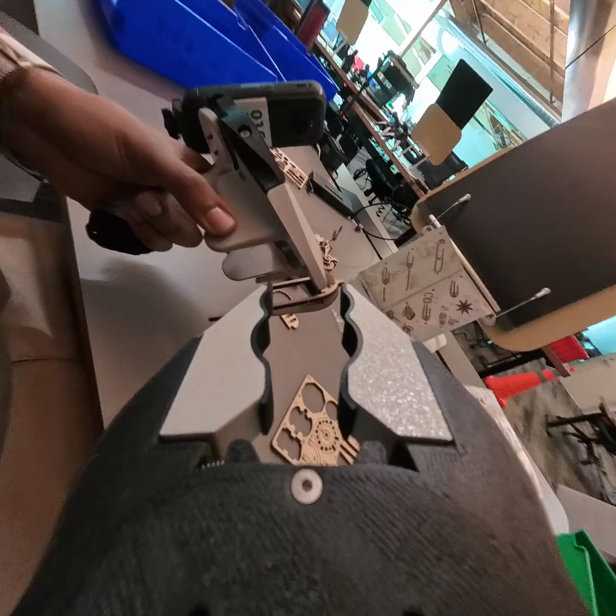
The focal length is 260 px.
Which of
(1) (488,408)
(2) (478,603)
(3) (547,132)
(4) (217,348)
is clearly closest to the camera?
(2) (478,603)

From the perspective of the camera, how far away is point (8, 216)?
0.776 feet

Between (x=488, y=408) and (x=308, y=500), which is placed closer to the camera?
(x=308, y=500)

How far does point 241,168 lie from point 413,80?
8.038ft

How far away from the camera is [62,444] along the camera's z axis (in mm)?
154

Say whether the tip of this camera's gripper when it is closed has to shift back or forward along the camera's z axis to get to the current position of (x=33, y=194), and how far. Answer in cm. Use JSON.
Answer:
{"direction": "forward", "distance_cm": 10.0}

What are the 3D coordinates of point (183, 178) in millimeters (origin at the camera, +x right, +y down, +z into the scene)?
(-70, -73, 146)

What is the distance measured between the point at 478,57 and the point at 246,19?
645.6cm

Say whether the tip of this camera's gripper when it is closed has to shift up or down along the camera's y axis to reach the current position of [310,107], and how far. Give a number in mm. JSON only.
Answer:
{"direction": "up", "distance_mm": 149}

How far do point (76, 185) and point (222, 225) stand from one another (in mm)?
104

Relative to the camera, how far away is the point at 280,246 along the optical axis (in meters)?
0.194

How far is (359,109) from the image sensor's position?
1997mm

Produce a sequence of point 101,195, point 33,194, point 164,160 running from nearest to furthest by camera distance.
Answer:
point 164,160
point 101,195
point 33,194

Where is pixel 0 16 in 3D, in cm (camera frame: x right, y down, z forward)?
(-33.6, -31.9, 28.2)

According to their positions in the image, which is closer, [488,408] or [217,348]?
[217,348]

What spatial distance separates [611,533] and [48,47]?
3.197 metres

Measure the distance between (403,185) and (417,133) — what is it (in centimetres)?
37.2

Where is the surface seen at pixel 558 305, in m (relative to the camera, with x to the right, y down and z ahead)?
(0.402, -0.004, 0.415)

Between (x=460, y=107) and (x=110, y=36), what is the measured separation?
1876 mm

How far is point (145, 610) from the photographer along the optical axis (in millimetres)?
37

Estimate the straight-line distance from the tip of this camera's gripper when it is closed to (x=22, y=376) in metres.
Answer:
0.188

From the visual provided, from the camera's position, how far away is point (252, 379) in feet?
0.253

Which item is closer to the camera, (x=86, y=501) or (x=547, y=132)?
(x=86, y=501)

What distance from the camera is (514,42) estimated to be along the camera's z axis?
449.7 cm

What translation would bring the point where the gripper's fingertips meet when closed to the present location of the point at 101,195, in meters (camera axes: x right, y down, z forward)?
(-0.137, -0.060, 0.019)

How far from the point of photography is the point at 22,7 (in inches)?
15.77

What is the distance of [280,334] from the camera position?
1.007 ft
